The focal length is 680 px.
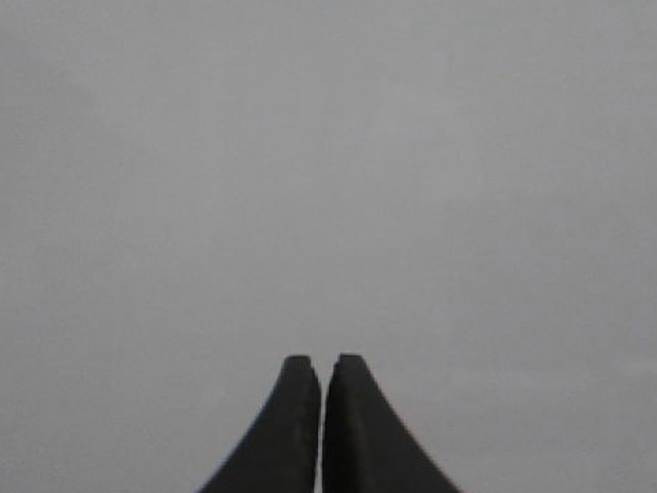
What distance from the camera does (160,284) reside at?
10.37 inches

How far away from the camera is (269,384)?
263mm

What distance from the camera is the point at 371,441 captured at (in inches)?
3.38

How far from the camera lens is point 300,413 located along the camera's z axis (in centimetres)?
9.2

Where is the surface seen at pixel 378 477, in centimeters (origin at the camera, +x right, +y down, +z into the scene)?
(0.6, 2.6, 7.8)

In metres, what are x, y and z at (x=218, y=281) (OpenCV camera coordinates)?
(-0.043, 0.014, 0.265)

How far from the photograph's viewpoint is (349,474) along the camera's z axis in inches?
3.20

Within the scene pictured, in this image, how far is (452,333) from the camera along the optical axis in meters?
0.27

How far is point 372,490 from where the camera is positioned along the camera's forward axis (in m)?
0.07

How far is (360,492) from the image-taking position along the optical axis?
0.248 ft

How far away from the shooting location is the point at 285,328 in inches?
10.46
